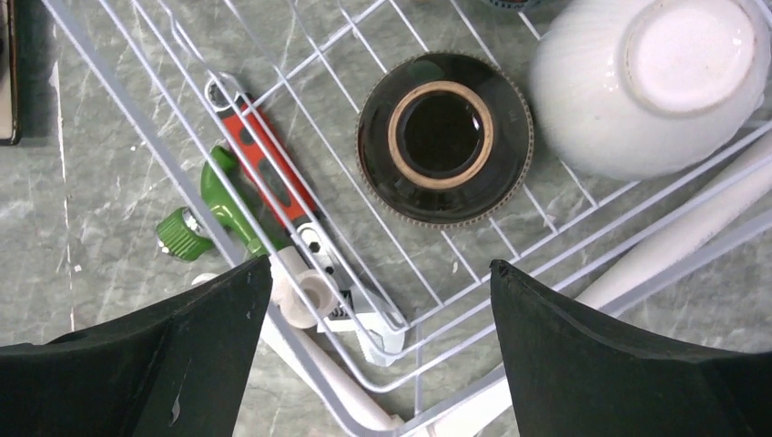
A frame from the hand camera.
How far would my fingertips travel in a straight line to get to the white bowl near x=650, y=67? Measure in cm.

approximately 15.4 cm

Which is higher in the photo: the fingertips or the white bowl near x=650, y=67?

the white bowl near x=650, y=67

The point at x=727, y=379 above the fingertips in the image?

no

